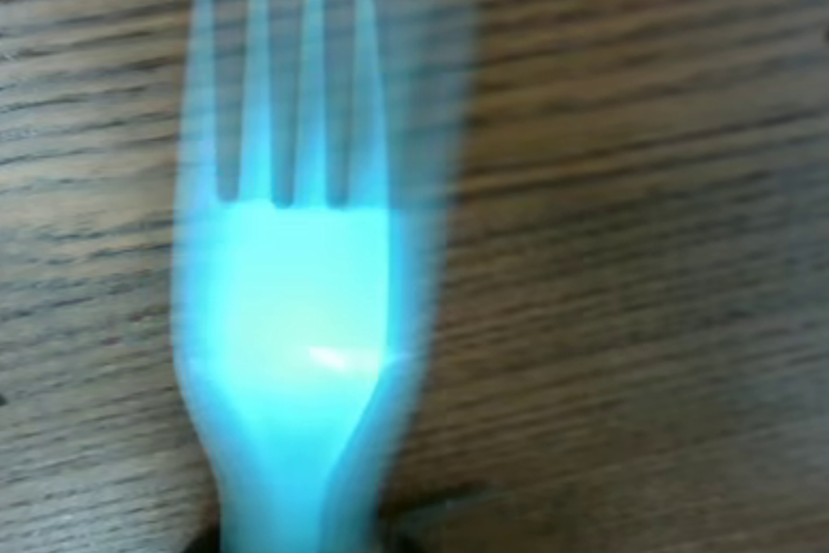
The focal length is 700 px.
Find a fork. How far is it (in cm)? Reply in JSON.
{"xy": [325, 56], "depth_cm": 7.6}
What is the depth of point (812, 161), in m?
0.082
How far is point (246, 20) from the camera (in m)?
0.075
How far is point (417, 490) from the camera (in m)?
0.095
